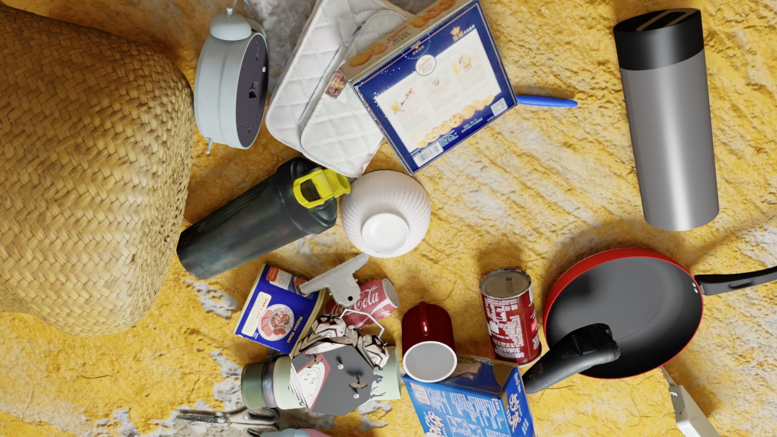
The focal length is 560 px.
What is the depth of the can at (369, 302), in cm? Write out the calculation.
Edge pixels: (325, 313), (391, 282)
Actual size parallel to the image plane ~ 10.0 cm
Size in pixels = sqrt((391 - 325)**2 + (313 - 282)**2) = 73 px
Distance from the camera = focal length * actual size / size in pixels = 560 * 10.0 / 73 = 76.7 cm
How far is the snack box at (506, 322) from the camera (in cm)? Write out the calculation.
Edge pixels: (505, 268), (520, 365)
Actual size parallel to the image plane ~ 13.6 cm
Size in pixels = sqrt((520 - 505)**2 + (365 - 268)**2) = 98 px
Distance from the camera = focal length * actual size / size in pixels = 560 * 13.6 / 98 = 77.7 cm
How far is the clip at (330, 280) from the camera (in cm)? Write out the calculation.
Edge pixels: (301, 291), (369, 256)
Actual size parallel to the image plane ~ 10.0 cm
Size in pixels = sqrt((369 - 301)**2 + (291 - 256)**2) = 76 px
Distance from the camera = focal length * actual size / size in pixels = 560 * 10.0 / 76 = 73.7 cm
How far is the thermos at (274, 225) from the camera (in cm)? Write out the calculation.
Edge pixels: (190, 274), (339, 174)
Actual size parallel to the image plane ~ 22.1 cm
Size in pixels = sqrt((339 - 190)**2 + (274 - 174)**2) = 179 px
Distance from the camera = focal length * actual size / size in pixels = 560 * 22.1 / 179 = 69.1 cm
